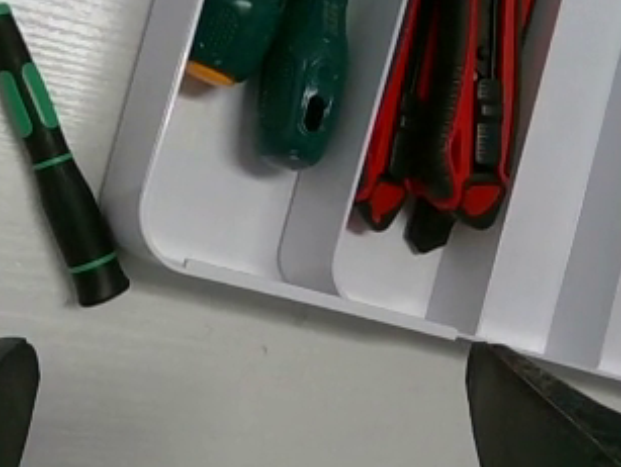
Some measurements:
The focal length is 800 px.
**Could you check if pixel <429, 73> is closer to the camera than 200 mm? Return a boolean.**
false

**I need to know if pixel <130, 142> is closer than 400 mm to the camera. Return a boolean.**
true

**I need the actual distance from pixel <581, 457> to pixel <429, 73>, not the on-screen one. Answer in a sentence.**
The straight-line distance between pixel <581, 457> and pixel <429, 73> is 230 mm.

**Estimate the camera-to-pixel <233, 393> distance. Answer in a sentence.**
Pixel <233, 393> appears at a camera distance of 302 mm.

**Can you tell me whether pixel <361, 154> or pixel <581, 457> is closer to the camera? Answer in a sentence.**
Of pixel <361, 154> and pixel <581, 457>, the lower depth value goes to pixel <581, 457>.

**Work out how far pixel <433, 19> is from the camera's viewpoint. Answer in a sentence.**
From the lens, pixel <433, 19> is about 305 mm away.

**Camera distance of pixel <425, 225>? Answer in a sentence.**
The distance between the lens and pixel <425, 225> is 329 mm.

